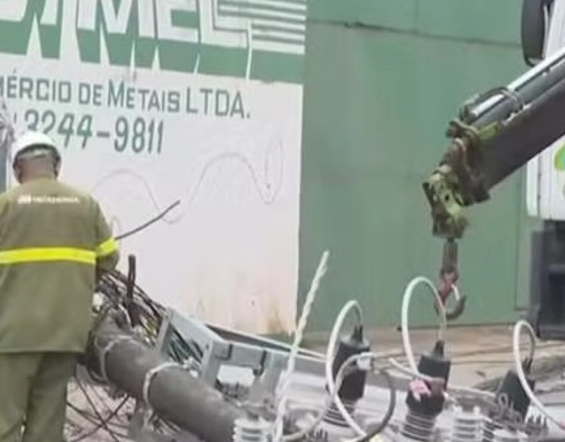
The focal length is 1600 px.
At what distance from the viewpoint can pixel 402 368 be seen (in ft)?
22.4

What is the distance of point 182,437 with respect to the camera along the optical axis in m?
7.63

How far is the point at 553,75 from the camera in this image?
753cm

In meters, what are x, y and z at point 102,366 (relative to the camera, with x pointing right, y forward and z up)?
(-0.88, 7.83, -0.71)

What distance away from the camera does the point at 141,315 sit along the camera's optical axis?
8427 millimetres

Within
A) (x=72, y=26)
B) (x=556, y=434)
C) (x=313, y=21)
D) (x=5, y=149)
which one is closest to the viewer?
(x=556, y=434)

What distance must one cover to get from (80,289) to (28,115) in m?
4.31

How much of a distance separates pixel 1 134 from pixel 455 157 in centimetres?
353

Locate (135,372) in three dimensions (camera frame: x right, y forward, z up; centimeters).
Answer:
(-70, 761, -72)

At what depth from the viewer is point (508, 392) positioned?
6955 mm

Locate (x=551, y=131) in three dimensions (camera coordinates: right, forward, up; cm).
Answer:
(125, 750, 42)

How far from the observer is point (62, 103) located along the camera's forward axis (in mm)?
12009

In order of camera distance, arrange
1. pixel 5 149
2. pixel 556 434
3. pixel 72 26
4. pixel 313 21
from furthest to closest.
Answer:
pixel 313 21 → pixel 72 26 → pixel 5 149 → pixel 556 434

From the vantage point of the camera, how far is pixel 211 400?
720cm

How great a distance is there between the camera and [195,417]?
722 cm

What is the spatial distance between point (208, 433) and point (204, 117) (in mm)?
6178

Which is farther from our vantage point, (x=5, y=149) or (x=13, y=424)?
(x=5, y=149)

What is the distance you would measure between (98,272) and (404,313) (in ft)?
7.91

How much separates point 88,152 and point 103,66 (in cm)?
68

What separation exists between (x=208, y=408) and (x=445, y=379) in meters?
1.20

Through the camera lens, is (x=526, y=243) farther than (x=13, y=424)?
Yes

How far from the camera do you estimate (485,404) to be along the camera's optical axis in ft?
23.1

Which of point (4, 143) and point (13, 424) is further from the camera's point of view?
point (4, 143)
